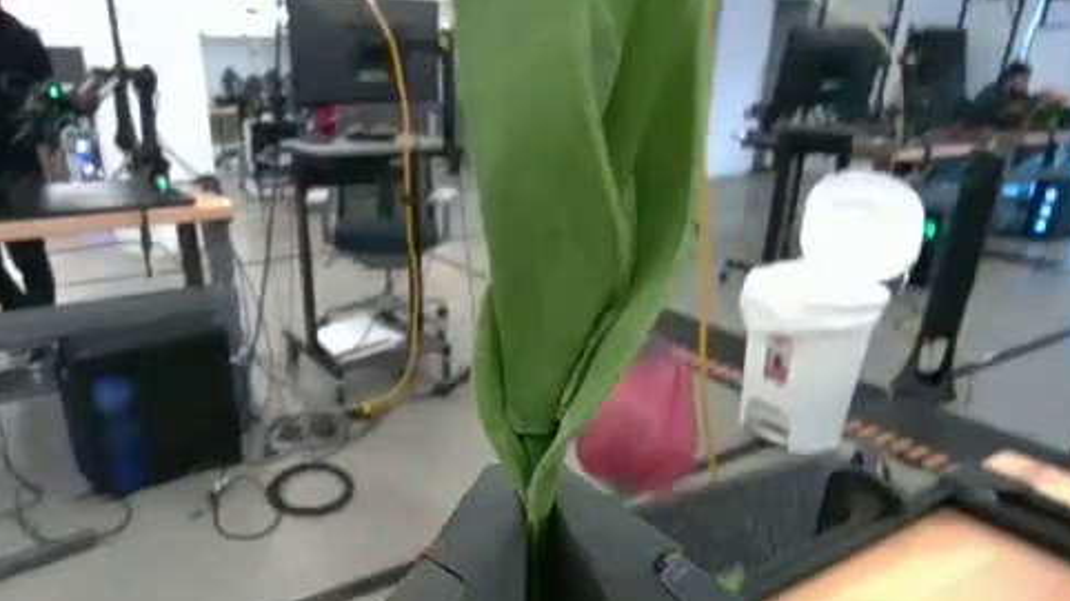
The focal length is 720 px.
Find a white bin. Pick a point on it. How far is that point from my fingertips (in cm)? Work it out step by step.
Where the fingertips would meet: at (532, 507), depth ≈ 11.0 cm
White bin: at (818, 296), depth ≈ 237.4 cm
Ahead = object depth - fingertip depth = 237.4 - 11.0 = 226.4 cm
Right of the fingertips ≈ 115.8 cm
Down from the fingertips ≈ -30.5 cm
Total distance = √(ahead² + right² + down²) = √(226.4² + 115.8² + (-30.5)²) = 256.1 cm
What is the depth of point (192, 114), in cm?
432.2
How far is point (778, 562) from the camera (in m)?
0.601
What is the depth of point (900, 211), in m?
2.382
